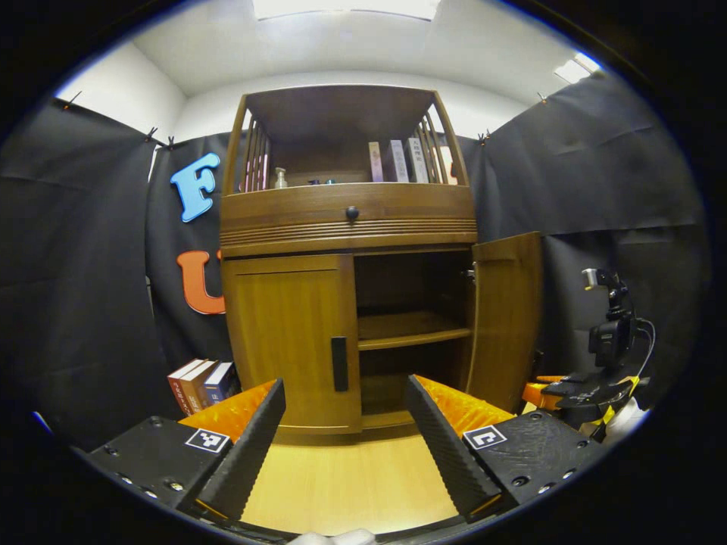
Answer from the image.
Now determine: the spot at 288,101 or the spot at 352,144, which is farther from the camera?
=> spot at 352,144
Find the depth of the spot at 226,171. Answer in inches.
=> 18.4
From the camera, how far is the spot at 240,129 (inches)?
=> 19.5
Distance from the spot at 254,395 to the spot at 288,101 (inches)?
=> 33.0
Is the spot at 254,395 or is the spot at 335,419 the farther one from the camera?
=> spot at 335,419
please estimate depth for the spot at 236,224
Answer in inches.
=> 17.9
